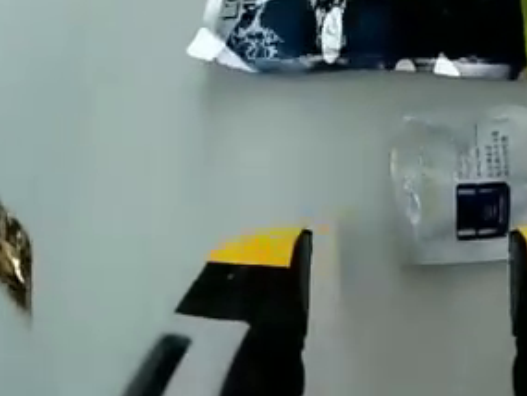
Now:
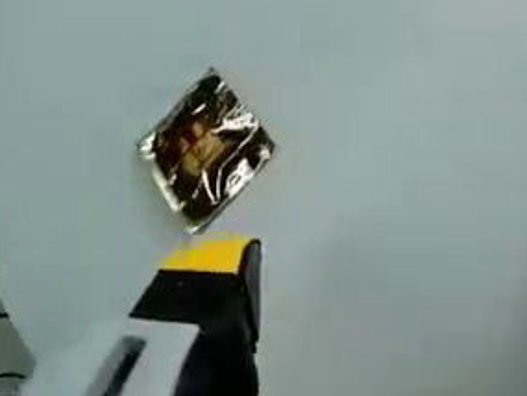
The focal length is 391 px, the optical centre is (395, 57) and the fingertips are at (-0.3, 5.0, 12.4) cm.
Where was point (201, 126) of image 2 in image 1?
[4, 242]
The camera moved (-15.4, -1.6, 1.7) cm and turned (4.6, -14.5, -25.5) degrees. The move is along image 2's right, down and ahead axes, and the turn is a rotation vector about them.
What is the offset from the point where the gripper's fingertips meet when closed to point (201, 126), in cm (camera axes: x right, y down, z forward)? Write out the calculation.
In image 1: (4, 242)
Lens distortion: too large to triangulate
Depth by eye ≈ 17.7 cm
Right of the camera ≈ -9.7 cm
Down from the camera ≈ 3.5 cm
From the fingertips = (right, down, depth) − fingertips = (-9.7, 3.5, 17.7) − (-0.3, 5.0, 12.4) = (-9.4, -1.5, 5.3) cm
Between the fingers? no
